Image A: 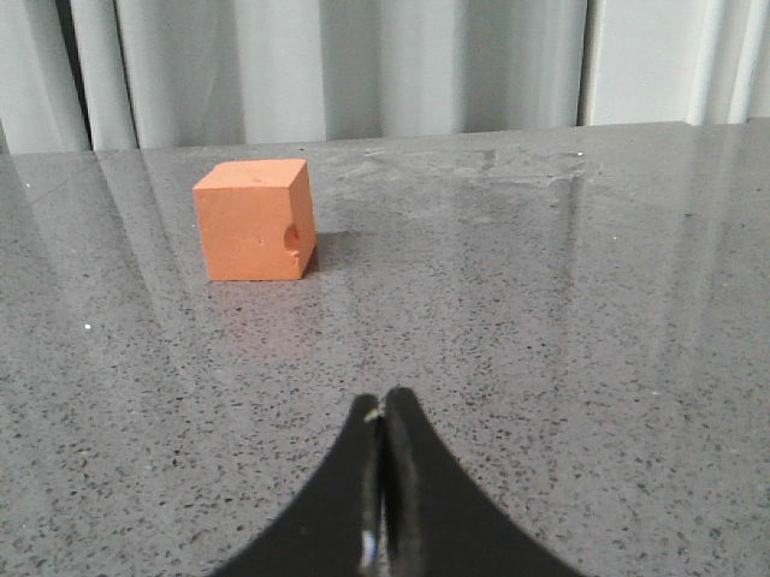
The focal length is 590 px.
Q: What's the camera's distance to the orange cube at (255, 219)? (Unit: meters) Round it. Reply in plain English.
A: The camera is 0.36 m from the orange cube at (255, 219).
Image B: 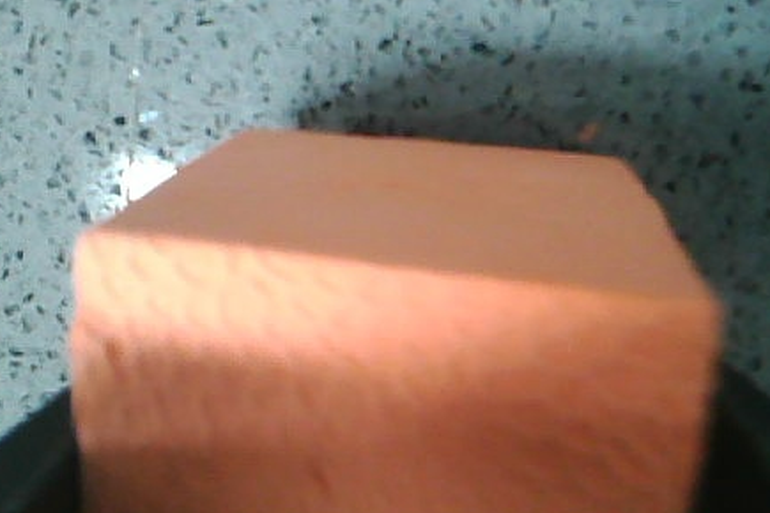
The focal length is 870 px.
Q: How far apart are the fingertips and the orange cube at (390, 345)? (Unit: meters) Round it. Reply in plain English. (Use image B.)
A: That's about 0.04 m.
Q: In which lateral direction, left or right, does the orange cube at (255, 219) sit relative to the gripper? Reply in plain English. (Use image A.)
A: Looks like left.
